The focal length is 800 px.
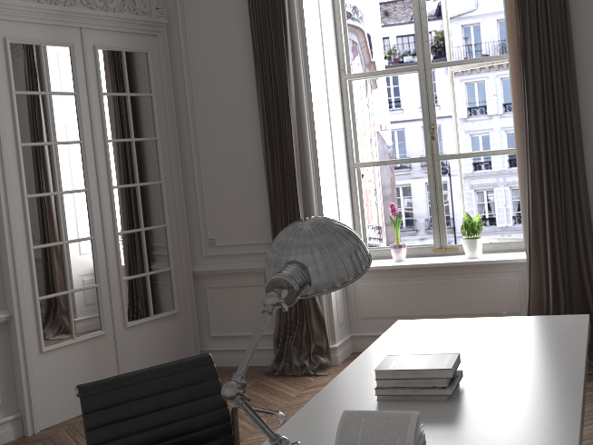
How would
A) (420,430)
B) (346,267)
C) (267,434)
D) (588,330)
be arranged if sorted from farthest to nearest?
(588,330)
(420,430)
(346,267)
(267,434)

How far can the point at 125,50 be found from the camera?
5.97 metres

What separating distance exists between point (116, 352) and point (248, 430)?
4.68ft

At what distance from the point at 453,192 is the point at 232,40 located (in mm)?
3954

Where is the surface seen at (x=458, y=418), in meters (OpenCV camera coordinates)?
(0.49, 0.59, 2.40)

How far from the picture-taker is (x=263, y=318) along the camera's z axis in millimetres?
1428

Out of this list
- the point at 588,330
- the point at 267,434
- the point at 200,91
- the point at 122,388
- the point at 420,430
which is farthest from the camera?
the point at 200,91

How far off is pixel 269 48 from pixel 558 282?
8.84ft

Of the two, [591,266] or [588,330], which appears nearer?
[588,330]

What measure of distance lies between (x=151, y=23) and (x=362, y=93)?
3.69 metres

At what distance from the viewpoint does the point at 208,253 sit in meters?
6.45

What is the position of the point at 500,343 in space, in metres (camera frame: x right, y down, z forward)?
(0.83, 0.49, 3.22)

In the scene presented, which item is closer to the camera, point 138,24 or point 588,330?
point 588,330

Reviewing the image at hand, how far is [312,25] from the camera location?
6.10m

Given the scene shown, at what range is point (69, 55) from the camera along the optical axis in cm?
560

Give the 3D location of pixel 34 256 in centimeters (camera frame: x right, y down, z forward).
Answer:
(-168, 22, 534)

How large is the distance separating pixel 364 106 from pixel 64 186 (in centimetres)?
462

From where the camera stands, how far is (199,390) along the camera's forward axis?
2.79 m

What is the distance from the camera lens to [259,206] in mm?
6254

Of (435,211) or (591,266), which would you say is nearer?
(591,266)

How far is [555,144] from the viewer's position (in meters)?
5.31

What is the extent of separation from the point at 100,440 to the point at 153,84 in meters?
4.01

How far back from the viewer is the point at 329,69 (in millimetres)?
6378
